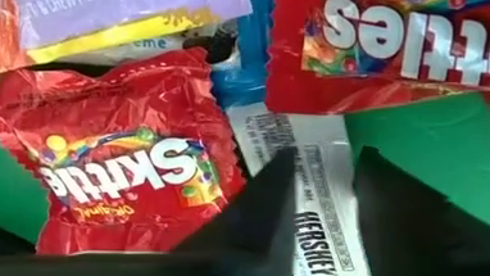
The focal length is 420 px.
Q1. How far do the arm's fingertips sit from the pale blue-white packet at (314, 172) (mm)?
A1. 4 mm

